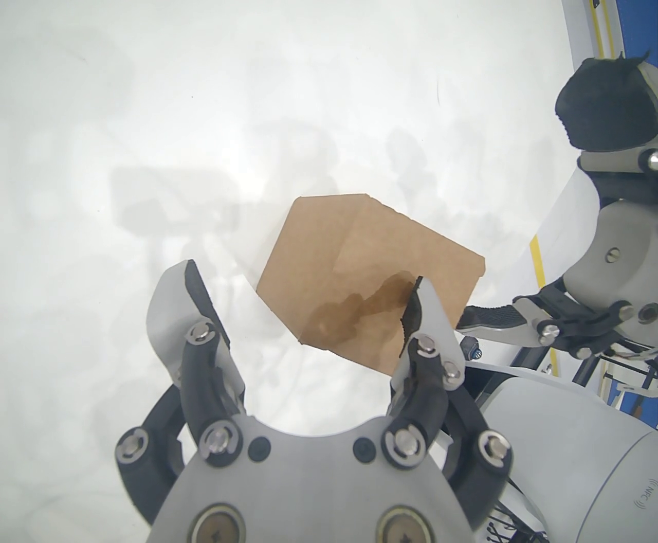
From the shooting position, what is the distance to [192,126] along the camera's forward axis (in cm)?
14.2

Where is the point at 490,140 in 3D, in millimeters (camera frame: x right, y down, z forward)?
(209, -161, 279)

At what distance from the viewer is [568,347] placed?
13.4 cm

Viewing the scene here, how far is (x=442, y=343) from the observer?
8.9cm

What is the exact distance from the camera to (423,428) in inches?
2.41

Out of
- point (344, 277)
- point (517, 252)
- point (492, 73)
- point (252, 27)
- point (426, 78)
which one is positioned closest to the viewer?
point (344, 277)

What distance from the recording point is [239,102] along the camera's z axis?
151 mm

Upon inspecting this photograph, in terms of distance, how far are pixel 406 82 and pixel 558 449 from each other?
50.5cm

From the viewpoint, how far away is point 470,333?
0.140m

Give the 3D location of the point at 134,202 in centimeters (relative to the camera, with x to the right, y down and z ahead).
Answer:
(-10.5, -4.3, 13.8)

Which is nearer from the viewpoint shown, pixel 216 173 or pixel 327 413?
pixel 216 173

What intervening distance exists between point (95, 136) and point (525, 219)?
0.502 m

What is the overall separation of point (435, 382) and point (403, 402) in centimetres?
1.2

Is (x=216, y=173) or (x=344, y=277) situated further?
(x=216, y=173)

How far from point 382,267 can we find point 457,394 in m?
0.063

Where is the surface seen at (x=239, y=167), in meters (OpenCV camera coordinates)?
(-0.050, -0.072, 0.161)

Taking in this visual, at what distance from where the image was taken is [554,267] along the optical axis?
185.1 centimetres

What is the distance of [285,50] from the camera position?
15.5 centimetres

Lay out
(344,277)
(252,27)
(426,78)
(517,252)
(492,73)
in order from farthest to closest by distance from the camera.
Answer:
(517,252), (492,73), (426,78), (252,27), (344,277)

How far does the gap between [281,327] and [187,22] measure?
0.681 feet

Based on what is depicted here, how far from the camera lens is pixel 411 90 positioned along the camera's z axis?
0.210 meters

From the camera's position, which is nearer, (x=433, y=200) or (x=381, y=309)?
(x=381, y=309)
